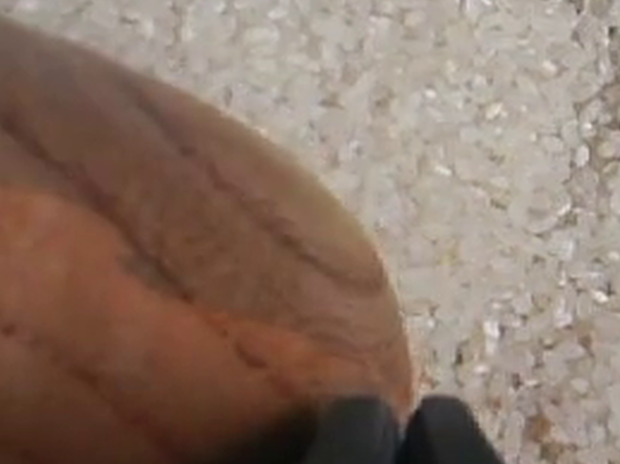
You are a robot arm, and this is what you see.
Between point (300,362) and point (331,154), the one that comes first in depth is point (300,362).
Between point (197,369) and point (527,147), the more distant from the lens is point (527,147).
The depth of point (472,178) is 20 centimeters.
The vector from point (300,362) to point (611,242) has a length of 9 centimeters.
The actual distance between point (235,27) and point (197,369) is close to 10 centimeters.
